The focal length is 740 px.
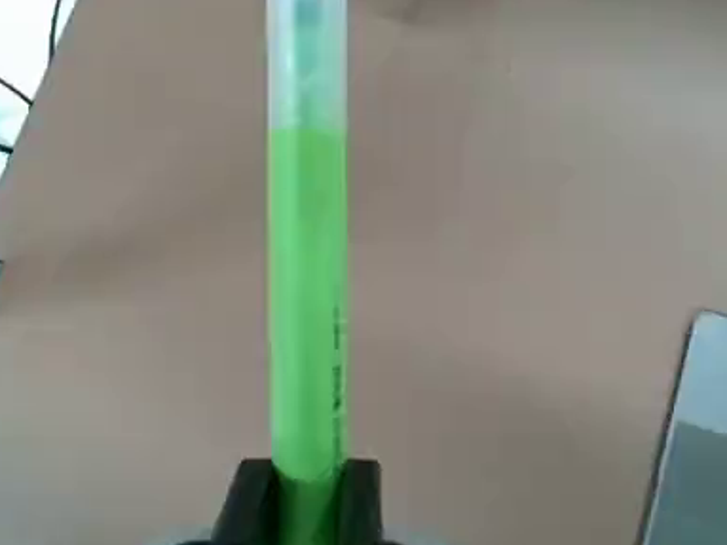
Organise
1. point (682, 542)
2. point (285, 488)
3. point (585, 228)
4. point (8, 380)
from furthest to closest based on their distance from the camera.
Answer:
point (8, 380) > point (585, 228) > point (682, 542) > point (285, 488)

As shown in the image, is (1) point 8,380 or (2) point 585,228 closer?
(2) point 585,228

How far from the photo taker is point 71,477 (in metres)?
0.60

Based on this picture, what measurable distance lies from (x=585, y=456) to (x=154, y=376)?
344 mm

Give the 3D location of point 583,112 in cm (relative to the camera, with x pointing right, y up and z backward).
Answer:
(17.9, 13.0, -60.0)

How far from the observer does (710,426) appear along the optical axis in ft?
1.77

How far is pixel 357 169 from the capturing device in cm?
61.6

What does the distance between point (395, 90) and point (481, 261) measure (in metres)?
0.17

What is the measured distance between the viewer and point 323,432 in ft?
0.47

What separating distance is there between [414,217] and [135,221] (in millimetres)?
241

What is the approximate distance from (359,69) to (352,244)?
0.15 meters

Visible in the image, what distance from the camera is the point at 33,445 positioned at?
23.84 inches

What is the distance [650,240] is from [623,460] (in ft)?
0.55

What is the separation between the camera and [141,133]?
0.65 metres

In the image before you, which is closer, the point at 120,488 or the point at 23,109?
the point at 120,488

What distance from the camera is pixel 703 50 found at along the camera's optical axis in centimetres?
59.7

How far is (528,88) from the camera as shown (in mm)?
611

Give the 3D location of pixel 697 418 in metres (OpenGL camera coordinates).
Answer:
(0.244, -0.107, -0.541)

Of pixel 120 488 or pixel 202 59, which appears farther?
pixel 202 59

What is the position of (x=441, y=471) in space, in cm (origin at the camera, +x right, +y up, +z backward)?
(5.9, -15.1, -56.0)

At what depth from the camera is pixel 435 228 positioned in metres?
0.60

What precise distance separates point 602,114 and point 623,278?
0.444 feet

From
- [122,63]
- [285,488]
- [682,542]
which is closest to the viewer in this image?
[285,488]
